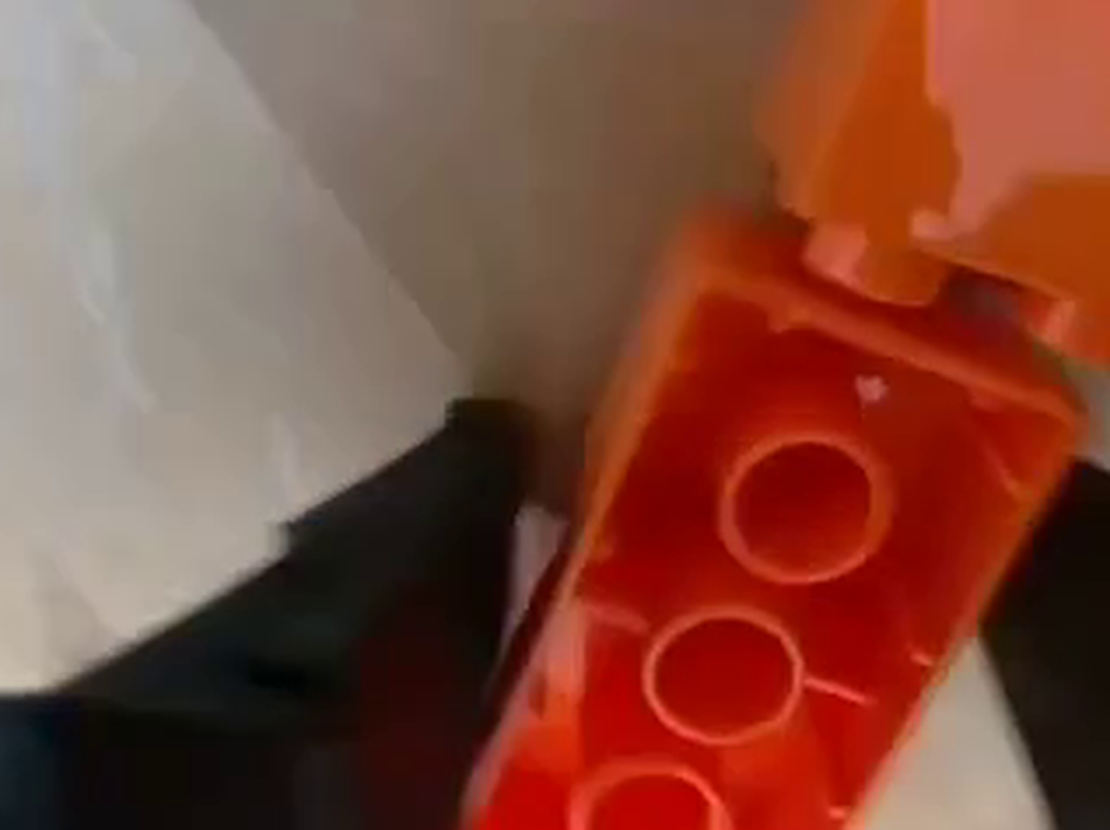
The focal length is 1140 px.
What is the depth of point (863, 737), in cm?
7.3
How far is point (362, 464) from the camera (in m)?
0.092
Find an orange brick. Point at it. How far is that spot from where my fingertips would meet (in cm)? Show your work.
Where the fingertips would meet: at (754, 468), depth ≈ 11.0 cm
Orange brick: at (786, 558), depth ≈ 6.7 cm
Forward = object depth − fingertip depth = 6.7 − 11.0 = -4.3 cm
Right of the fingertips ≈ -0.2 cm
Down from the fingertips ≈ -0.2 cm
Straight-line distance = √(forward² + right² + down²) = √((-4.3)² + (-0.2)² + (-0.2)²) = 4.3 cm
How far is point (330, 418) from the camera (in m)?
0.090
